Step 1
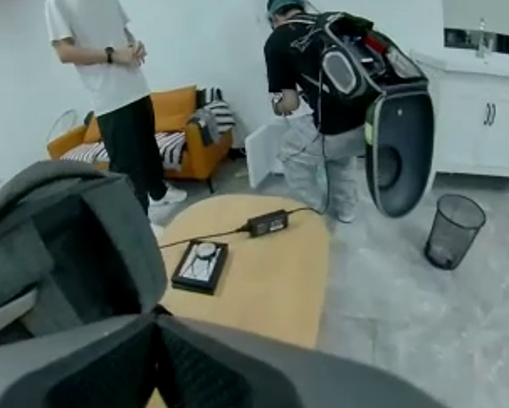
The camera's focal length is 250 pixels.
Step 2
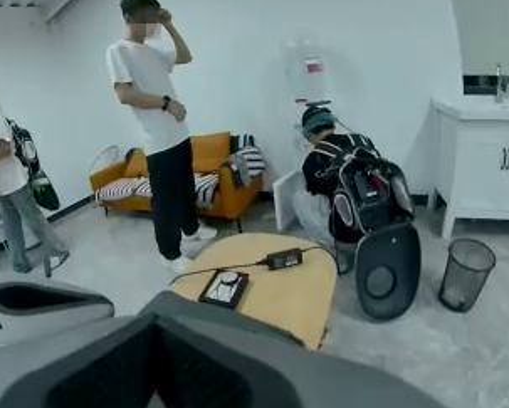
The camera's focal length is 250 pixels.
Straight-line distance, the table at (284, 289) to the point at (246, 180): 1.116 m.
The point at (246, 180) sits 1.785 m from the camera.
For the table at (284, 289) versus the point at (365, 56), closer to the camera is the table at (284, 289).
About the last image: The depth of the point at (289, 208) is 1.836 m.
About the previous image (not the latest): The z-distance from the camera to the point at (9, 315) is 0.146 m.
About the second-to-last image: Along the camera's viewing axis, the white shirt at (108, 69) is 0.945 m out.
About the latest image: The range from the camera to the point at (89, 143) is 2.732 m.
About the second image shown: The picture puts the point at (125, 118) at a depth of 2.402 m.
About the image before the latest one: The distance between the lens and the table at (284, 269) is 0.628 m.
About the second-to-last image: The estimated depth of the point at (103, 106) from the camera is 1.010 m.
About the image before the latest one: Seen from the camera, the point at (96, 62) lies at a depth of 0.887 m.
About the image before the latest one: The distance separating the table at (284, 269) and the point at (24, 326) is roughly 0.545 m.
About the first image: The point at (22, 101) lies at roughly 1.918 m from the camera.
